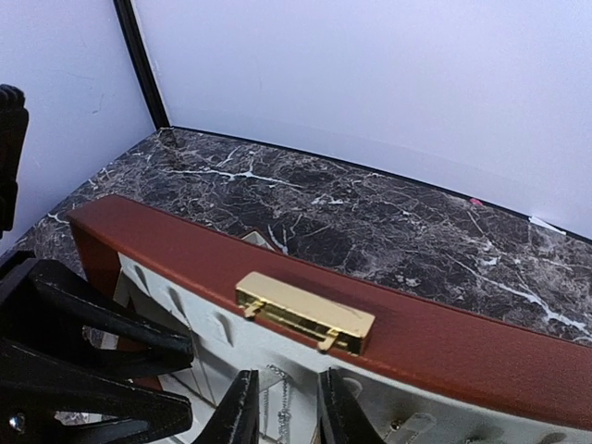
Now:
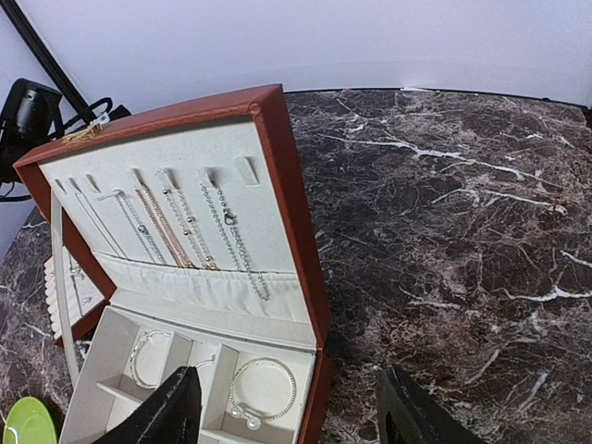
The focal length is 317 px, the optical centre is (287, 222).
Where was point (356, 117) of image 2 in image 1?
[489, 245]
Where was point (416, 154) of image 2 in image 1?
[546, 315]
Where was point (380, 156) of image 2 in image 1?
[512, 309]
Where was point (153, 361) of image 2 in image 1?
out of view
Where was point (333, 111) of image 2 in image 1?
[464, 228]
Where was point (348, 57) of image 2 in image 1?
[491, 166]
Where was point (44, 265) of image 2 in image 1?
hidden
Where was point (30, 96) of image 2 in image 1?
moved
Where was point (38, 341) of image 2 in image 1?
hidden
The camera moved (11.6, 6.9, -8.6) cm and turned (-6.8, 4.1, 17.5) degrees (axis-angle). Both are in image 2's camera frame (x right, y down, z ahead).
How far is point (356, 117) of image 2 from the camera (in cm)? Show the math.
Same point in image 1: (489, 245)
Lens distortion: too large to triangulate
Depth: about 43.7 cm
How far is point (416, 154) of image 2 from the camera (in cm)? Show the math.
Same point in image 1: (546, 315)
Lens distortion: too large to triangulate
Depth: about 36.5 cm
